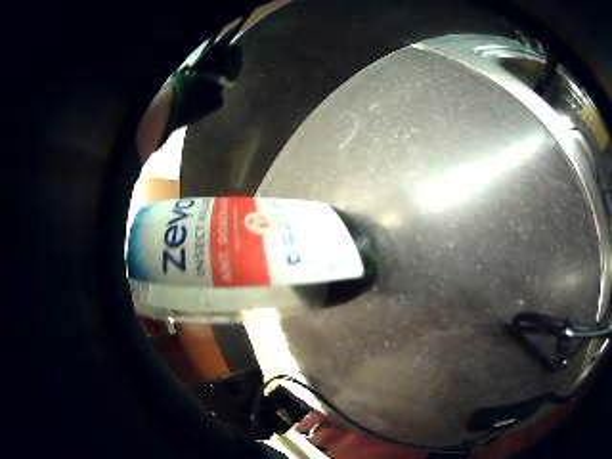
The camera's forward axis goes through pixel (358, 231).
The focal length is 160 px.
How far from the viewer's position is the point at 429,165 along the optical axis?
0.117m

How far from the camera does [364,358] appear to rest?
14.2 cm

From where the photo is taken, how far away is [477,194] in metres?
0.093

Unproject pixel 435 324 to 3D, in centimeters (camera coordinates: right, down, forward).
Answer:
(6.3, 7.7, 10.5)

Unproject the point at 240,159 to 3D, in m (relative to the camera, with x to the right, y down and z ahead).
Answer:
(-0.257, -0.155, 0.251)

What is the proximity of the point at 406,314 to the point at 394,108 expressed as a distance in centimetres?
21.3

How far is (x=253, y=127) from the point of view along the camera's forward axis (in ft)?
0.667

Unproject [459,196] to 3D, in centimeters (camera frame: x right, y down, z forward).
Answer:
(7.7, -2.7, 10.2)

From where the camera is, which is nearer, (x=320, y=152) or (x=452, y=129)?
(x=452, y=129)

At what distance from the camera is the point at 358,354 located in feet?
0.481

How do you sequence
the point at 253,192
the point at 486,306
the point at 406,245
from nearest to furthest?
the point at 486,306
the point at 406,245
the point at 253,192

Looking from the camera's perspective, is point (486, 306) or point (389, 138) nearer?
point (486, 306)

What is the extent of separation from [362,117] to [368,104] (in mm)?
24

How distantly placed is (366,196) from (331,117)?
6.02 inches

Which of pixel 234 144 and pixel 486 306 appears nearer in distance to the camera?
pixel 486 306

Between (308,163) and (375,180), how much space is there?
0.117 m

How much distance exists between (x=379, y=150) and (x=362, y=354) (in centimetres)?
22.6

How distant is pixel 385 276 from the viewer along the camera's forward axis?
135 millimetres

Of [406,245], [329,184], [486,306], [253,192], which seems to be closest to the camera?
[486,306]

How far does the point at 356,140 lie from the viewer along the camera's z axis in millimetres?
164

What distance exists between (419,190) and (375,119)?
105 mm

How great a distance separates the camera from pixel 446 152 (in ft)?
0.352

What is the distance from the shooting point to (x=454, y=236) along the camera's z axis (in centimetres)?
10.4
